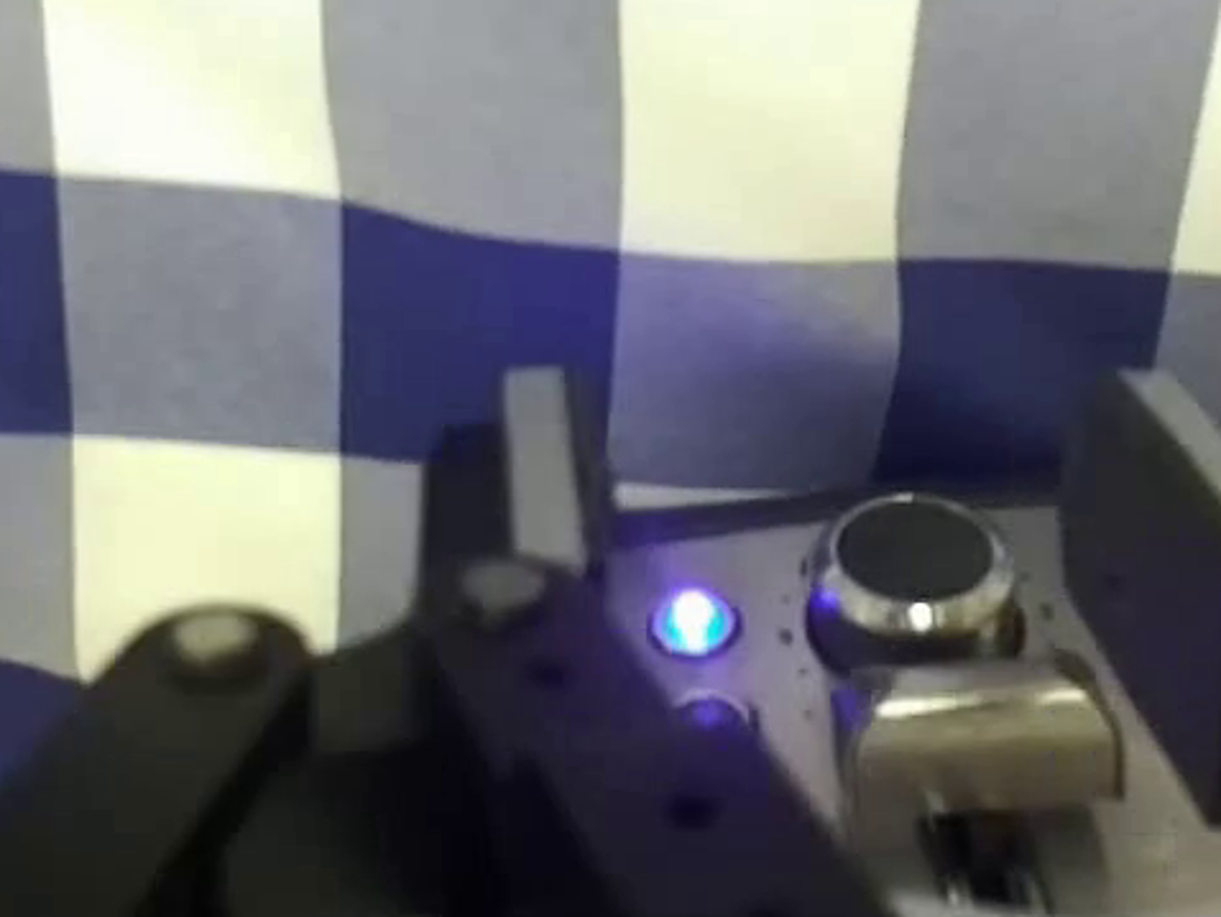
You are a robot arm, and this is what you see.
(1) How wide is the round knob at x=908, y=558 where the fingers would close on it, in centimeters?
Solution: 2.4 centimeters
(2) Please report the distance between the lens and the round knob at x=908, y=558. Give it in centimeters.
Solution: 23.0 centimeters
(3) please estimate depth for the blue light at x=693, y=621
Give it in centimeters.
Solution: 24.1 centimeters
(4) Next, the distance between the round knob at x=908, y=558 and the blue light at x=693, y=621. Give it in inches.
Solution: 1.1 inches
